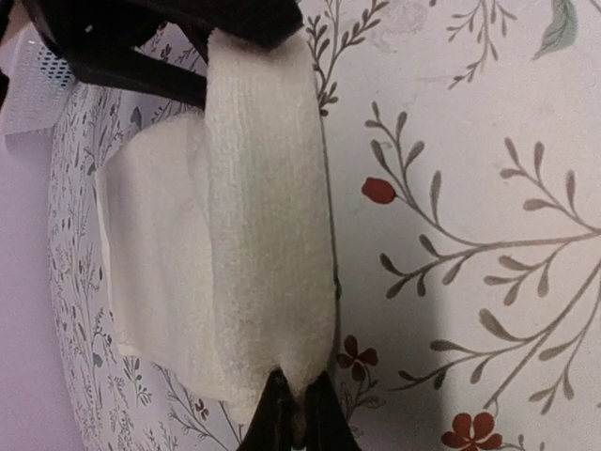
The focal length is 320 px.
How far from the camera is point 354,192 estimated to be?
10.0 centimetres

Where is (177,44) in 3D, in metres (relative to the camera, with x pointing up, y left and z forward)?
(0.115, 0.079, 0.177)

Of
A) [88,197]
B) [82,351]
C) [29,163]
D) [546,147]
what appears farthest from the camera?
[29,163]

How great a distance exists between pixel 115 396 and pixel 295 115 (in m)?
0.293

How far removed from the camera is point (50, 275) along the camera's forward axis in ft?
1.348

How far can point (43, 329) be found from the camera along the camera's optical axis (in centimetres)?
40.1

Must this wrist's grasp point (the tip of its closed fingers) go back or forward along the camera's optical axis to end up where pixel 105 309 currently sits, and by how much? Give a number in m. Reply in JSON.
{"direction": "forward", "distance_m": 0.137}

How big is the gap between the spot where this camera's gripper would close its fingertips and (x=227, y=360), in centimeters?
2.7

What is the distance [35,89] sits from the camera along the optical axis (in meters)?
0.311

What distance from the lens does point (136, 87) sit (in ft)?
0.368

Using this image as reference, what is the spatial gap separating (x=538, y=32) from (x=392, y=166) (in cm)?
6.3

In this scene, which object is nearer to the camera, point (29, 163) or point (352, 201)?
point (352, 201)

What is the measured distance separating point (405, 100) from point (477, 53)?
1.09 inches

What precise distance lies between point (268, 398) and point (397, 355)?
0.041 metres

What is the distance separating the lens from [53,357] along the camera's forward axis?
1.317 feet

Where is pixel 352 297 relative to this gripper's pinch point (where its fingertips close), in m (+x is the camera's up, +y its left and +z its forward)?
(0.028, -0.017, 0.005)

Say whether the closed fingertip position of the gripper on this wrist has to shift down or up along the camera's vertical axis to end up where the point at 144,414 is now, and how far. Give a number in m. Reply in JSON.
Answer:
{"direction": "down", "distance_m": 0.094}

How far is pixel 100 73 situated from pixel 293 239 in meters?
0.105

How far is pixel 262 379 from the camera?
8.1 centimetres

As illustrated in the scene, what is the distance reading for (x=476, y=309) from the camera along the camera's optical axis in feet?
0.248

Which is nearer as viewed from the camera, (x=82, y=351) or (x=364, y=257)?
(x=364, y=257)

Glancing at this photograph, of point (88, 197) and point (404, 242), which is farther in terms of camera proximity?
point (88, 197)

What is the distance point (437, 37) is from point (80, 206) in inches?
13.55

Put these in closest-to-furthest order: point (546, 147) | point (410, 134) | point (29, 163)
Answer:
1. point (546, 147)
2. point (410, 134)
3. point (29, 163)

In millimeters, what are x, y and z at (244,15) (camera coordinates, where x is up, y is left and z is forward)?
(53, 14, 70)

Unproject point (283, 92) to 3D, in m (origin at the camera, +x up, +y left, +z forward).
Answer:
(0.037, 0.004, 0.087)

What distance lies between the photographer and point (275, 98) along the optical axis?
0.280 feet
